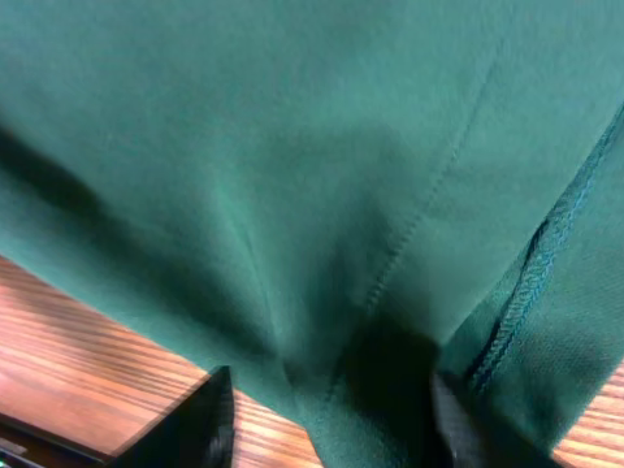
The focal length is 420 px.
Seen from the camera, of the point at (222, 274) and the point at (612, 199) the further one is the point at (222, 274).
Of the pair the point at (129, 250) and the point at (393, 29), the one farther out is the point at (129, 250).
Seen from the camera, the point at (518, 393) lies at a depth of 9.5 centimetres.
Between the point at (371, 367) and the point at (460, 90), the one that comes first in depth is the point at (460, 90).
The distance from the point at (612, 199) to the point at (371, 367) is 6.6 centimetres.
